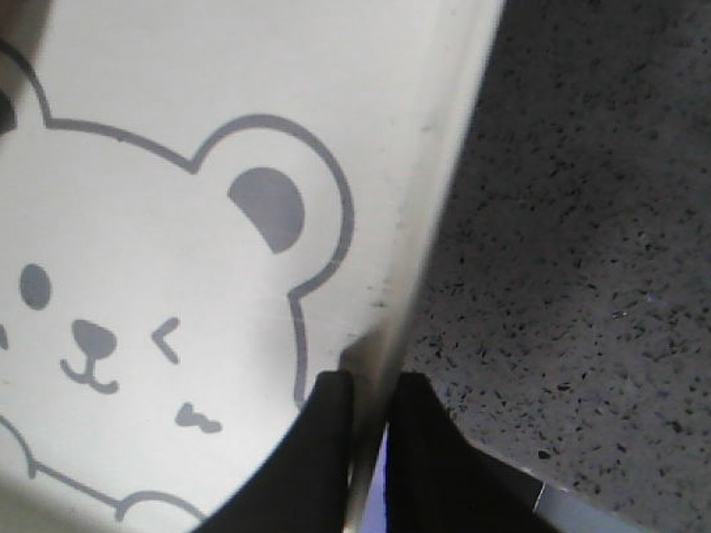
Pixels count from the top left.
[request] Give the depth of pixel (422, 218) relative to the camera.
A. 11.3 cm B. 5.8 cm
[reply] A
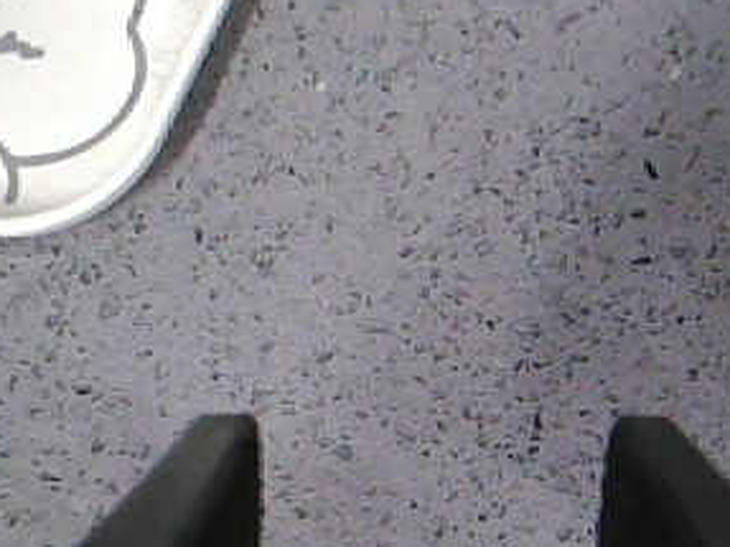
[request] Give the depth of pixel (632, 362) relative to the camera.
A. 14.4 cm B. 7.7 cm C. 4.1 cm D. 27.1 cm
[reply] D
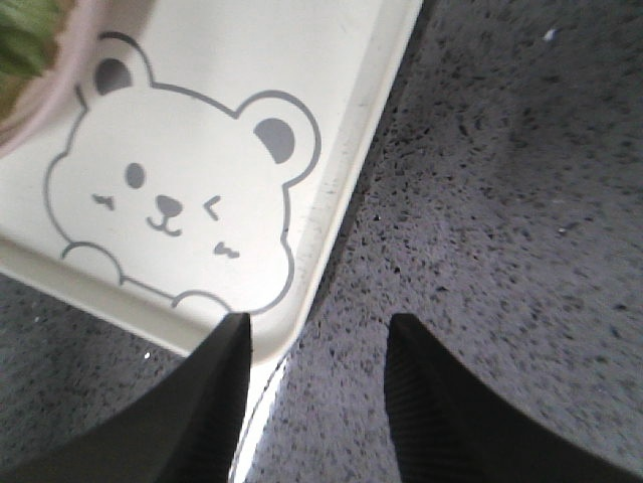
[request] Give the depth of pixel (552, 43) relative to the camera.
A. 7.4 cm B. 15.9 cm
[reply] B
